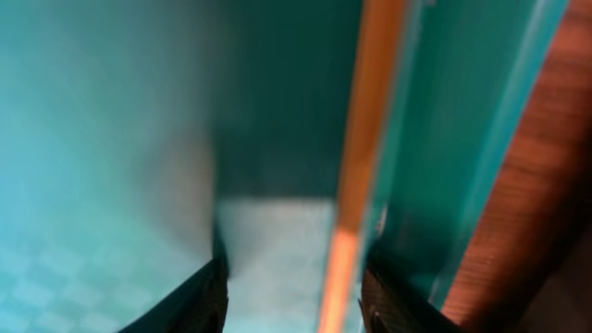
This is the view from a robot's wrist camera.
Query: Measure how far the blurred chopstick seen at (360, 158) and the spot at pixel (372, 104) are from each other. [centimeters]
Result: around 1.4 cm
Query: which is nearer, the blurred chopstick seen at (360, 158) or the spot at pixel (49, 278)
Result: the blurred chopstick seen at (360, 158)
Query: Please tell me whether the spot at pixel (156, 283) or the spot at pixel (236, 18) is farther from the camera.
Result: the spot at pixel (156, 283)
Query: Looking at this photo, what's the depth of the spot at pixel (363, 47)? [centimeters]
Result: around 6.4 cm
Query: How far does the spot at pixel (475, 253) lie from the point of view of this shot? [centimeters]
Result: around 9.3 cm
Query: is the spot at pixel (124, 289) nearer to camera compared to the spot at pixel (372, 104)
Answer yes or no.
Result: no
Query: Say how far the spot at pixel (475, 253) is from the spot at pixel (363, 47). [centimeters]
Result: around 7.3 cm
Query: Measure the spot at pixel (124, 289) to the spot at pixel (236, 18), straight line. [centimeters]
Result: around 9.9 cm
